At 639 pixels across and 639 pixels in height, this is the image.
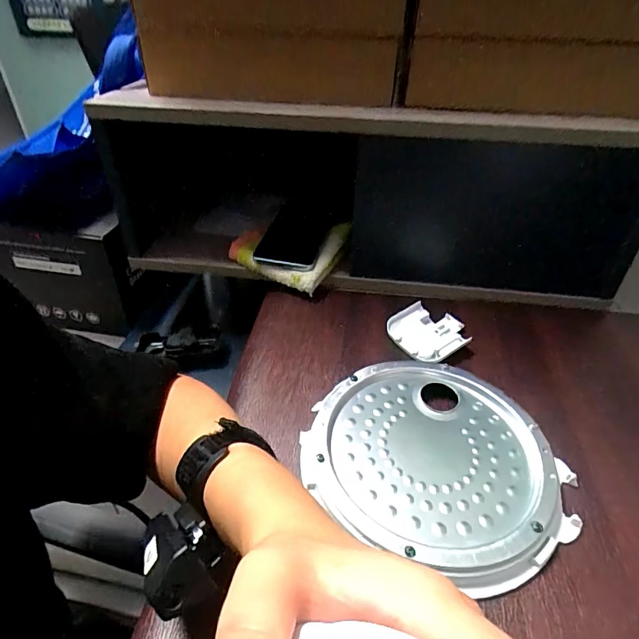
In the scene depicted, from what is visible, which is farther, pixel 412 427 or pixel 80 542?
pixel 80 542

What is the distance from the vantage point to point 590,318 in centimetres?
50.6

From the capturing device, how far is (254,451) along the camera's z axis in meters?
0.25

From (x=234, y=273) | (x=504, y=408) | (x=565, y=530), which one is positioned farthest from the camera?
(x=234, y=273)

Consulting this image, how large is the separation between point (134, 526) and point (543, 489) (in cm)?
37.1

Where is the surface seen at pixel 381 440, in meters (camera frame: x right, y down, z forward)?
(0.051, 0.099, 0.354)

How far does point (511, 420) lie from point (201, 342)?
16.00 inches

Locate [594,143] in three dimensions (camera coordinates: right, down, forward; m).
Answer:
(0.269, -0.172, 0.423)

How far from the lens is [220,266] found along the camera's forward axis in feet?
1.84

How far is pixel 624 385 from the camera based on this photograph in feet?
1.46

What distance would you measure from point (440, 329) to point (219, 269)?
286 mm

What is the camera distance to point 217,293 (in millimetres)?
643

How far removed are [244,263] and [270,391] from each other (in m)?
0.20

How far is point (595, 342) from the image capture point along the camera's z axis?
0.48 m

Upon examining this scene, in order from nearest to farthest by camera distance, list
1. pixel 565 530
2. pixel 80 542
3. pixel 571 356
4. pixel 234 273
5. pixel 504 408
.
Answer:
pixel 565 530, pixel 504 408, pixel 80 542, pixel 571 356, pixel 234 273

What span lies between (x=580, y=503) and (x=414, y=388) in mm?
152

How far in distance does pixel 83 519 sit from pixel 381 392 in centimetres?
32.3

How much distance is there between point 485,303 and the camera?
521 mm

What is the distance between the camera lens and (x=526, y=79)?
0.59 meters

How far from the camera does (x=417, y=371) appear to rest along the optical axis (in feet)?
1.35

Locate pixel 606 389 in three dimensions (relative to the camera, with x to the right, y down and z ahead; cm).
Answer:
(29.1, 7.1, 43.9)

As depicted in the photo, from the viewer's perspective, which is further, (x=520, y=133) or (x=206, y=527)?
(x=520, y=133)

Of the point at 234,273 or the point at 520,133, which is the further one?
the point at 234,273
